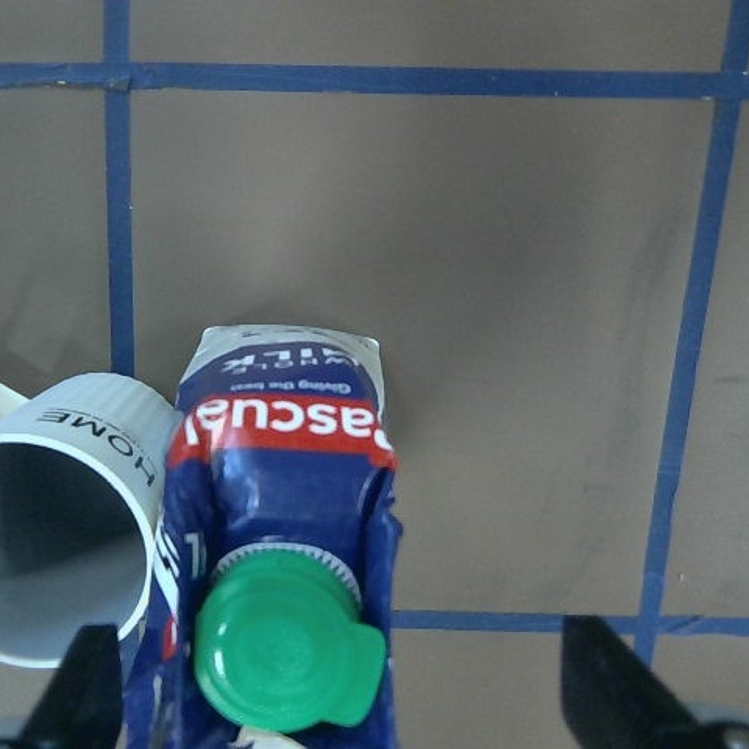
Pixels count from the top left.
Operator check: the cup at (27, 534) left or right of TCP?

left

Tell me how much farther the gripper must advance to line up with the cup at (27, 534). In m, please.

0.131 m

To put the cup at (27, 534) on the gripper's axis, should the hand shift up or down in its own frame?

down

